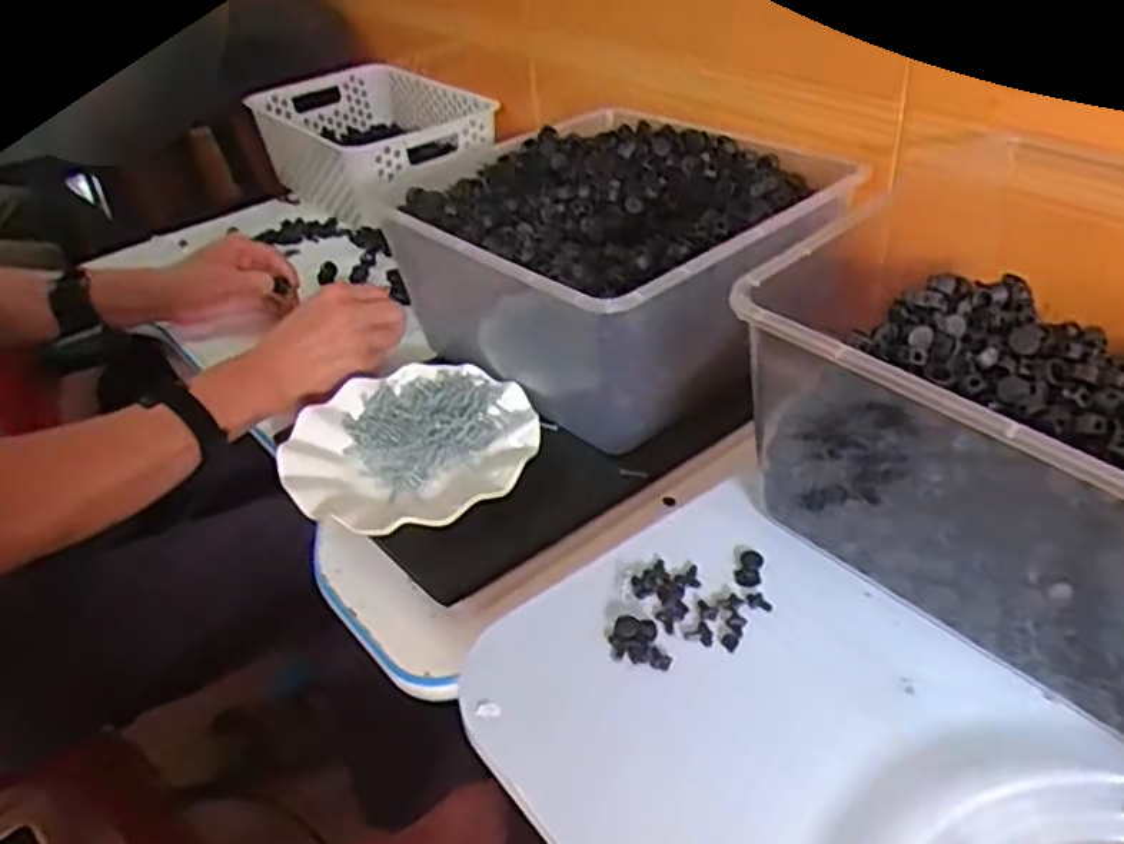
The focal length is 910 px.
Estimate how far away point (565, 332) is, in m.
0.690
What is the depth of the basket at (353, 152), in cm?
116.1
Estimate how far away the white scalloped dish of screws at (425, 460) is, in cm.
66.7
